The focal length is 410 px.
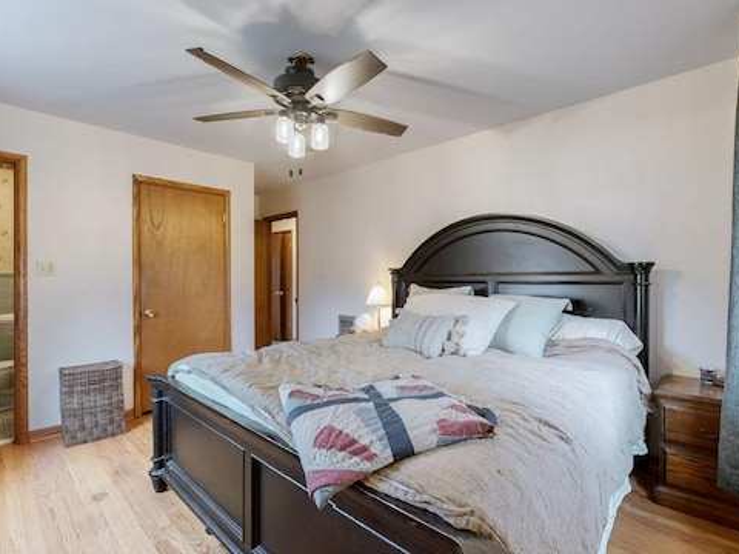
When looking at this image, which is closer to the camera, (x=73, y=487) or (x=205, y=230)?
(x=73, y=487)

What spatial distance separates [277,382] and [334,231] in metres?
3.11

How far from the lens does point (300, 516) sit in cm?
131

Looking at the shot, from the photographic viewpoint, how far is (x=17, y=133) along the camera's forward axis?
9.73 feet

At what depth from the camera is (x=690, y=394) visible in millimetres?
2108

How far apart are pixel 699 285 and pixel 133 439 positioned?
3930mm

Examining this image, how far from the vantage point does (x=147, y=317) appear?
11.9 feet

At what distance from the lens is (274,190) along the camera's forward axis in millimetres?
5489

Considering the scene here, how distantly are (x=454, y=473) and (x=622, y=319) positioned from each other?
80.8 inches

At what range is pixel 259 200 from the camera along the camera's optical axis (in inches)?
228

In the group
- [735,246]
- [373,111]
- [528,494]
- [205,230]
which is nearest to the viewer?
[528,494]

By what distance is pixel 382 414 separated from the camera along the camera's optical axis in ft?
3.86

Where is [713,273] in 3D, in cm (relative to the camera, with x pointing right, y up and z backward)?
(196, 2, -237)

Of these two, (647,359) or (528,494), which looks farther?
(647,359)

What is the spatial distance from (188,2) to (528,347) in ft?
7.95

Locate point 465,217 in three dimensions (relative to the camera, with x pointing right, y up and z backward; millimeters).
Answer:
(809, 500, -3477)

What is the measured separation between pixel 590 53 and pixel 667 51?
0.40m

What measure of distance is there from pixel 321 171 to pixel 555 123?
249cm

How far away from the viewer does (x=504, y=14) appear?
6.23 ft

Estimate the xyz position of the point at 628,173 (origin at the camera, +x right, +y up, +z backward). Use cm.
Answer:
(166, 67, -266)

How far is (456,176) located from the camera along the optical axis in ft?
11.7

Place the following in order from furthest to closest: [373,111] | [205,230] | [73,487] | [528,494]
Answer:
[205,230]
[373,111]
[73,487]
[528,494]
